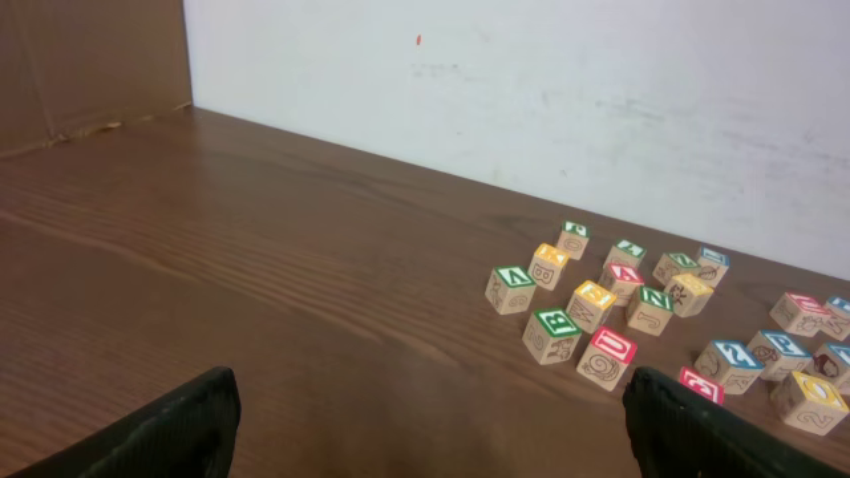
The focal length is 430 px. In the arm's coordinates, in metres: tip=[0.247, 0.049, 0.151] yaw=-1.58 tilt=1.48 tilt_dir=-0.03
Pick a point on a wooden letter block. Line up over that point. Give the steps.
Wooden letter block: at (606, 359)
Spot straight below the gripper: below the picture
Error right in the picture: about 0.161 m
Error up in the picture: about 0.162 m
Picture right, in the arm's axes = (cos(yaw), sin(yaw)) = (cos(-1.58), sin(-1.58)) = (-0.009, -1.000)
Picture up, in the arm's axes = (-sin(yaw), cos(yaw)) = (1.000, -0.009)
Move = error right * picture right + error up * picture up = 0.161 * (-0.009, -1.000) + 0.162 * (1.000, -0.009) = (0.161, -0.162) m
Target = tip + move = (0.247, 0.049) + (0.161, -0.162) = (0.408, -0.113) m
Length of the move = sqrt(0.161^2 + (-0.162)^2) = 0.228 m
Lined up to begin with (within 0.02 m)? 0.228 >= 0.02, so no
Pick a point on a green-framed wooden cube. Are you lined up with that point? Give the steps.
Green-framed wooden cube: at (553, 332)
Spot straight below the gripper: below the picture
Error right in the picture: about 0.122 m
Error up in the picture: about 0.179 m
Picture right, in the arm's axes = (cos(yaw), sin(yaw)) = (cos(-1.58), sin(-1.58)) = (-0.009, -1.000)
Picture up, in the arm's axes = (-sin(yaw), cos(yaw)) = (1.000, -0.009)
Move = error right * picture right + error up * picture up = 0.122 * (-0.009, -1.000) + 0.179 * (1.000, -0.009) = (0.178, -0.124) m
Target = tip + move = (0.247, 0.049) + (0.178, -0.124) = (0.425, -0.075) m
Length of the move = sqrt(0.178^2 + (-0.124)^2) = 0.217 m
Lined up (within 0.02 m)? 0.217 >= 0.02, so no
